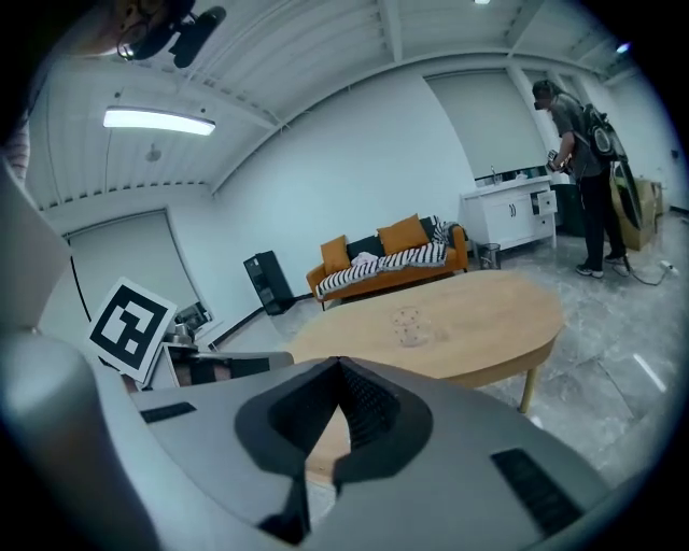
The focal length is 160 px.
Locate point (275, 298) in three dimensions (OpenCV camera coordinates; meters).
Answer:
(-1.068, 0.331, 2.563)

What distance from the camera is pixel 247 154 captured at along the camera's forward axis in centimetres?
206.4

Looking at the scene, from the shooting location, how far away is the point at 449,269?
53.38 inches

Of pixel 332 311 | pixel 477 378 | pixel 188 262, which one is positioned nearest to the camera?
pixel 477 378

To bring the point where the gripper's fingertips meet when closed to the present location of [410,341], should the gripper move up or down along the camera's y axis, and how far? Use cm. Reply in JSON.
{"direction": "down", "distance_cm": 12.1}

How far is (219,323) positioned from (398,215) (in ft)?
10.804

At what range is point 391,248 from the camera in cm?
182.6

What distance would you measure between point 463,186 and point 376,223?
121.5 cm

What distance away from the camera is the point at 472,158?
58.14 inches

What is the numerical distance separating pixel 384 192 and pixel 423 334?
1.963m

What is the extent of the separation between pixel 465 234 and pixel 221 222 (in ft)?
12.760

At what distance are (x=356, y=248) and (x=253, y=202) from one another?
1.974m

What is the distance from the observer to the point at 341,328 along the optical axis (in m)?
0.656

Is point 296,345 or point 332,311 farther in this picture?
point 332,311

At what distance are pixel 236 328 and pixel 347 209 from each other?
9.173ft

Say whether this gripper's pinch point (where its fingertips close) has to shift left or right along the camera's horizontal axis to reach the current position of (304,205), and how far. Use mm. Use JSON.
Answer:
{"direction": "left", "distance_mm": 523}

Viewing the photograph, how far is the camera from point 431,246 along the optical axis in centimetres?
149.9

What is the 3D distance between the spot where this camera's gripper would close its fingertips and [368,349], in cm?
41.9

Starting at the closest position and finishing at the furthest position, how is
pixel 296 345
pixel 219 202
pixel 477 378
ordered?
pixel 477 378 → pixel 296 345 → pixel 219 202

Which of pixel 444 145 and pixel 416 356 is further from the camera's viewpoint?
pixel 444 145

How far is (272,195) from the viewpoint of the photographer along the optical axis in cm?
234.0

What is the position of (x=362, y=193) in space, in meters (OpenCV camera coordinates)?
(0.291, -1.116, 1.968)

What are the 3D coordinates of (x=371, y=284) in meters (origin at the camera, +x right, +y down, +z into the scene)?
(0.328, 0.063, 1.644)

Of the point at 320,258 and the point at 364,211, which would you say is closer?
the point at 364,211

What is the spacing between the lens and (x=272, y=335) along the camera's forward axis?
6.520 feet

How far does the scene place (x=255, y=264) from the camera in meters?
2.432

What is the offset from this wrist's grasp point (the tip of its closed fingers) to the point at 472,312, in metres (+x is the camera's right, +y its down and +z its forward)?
(0.418, 0.053, 0.313)
